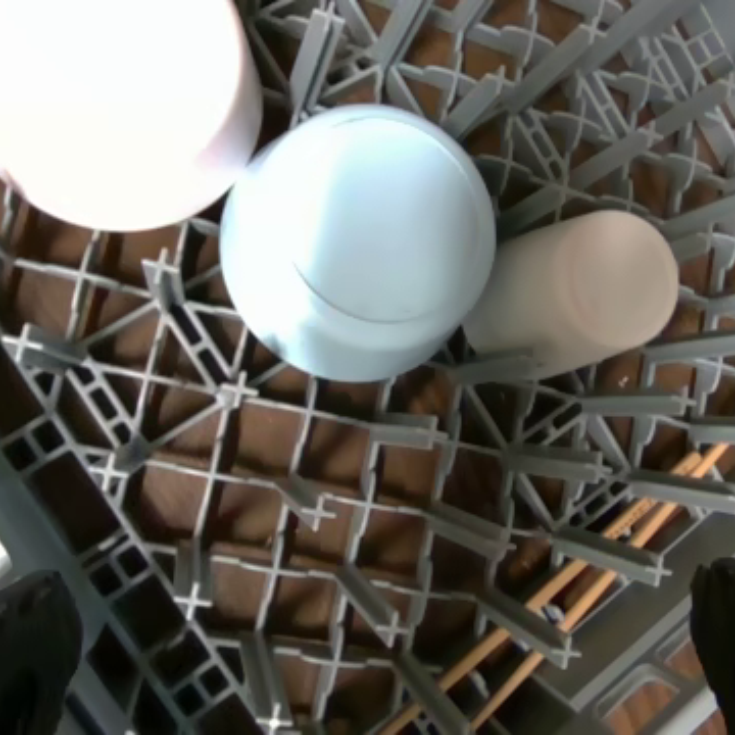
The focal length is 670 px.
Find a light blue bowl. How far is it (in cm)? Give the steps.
Location: (358, 241)
Edge pixels: (264, 344), (451, 138)
Apparent size = sqrt((451 - 264)^2 + (344 - 138)^2) = 278 px
True size ≈ 11.2 cm
Distance = focal length * true size / apparent size = 670 * 11.2 / 278 = 27.0 cm
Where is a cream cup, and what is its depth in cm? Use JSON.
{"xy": [574, 297], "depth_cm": 26.5}
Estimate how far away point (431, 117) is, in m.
0.36
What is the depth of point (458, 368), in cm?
33.2
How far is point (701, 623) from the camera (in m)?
0.09
